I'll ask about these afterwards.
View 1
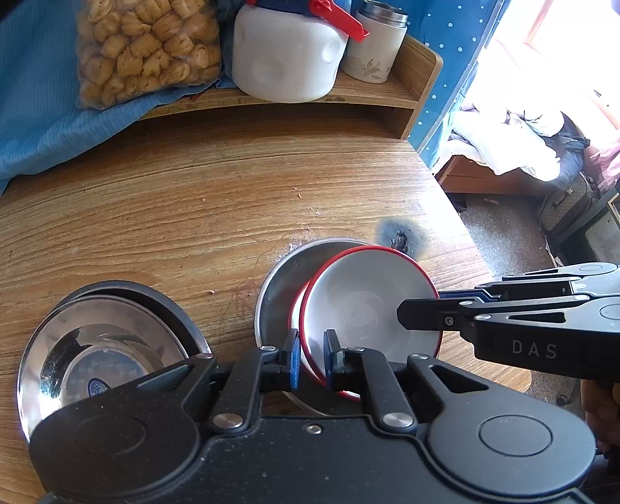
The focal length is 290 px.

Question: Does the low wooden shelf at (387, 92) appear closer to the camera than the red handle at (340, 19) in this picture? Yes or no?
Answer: No

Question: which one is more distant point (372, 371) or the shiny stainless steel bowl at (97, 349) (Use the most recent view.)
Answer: shiny stainless steel bowl at (97, 349)

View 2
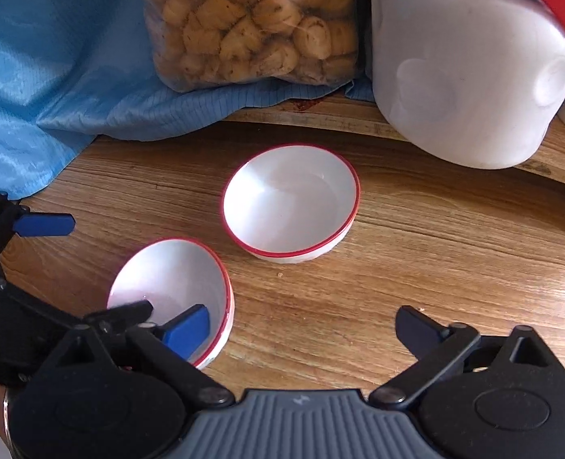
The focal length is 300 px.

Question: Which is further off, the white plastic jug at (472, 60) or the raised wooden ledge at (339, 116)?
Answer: raised wooden ledge

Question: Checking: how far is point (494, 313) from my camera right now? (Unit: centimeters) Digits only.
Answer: 15.3

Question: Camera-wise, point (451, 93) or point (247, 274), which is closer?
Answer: point (451, 93)

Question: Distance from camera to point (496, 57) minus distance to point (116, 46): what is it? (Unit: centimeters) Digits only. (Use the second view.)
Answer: -17.5

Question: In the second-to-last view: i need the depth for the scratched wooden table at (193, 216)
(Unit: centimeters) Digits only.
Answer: 25.6

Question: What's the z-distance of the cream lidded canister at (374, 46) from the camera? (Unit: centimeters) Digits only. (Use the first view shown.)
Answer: 26.9

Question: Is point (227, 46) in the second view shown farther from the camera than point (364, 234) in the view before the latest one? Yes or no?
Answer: No

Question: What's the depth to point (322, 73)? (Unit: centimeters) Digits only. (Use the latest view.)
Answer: 16.9

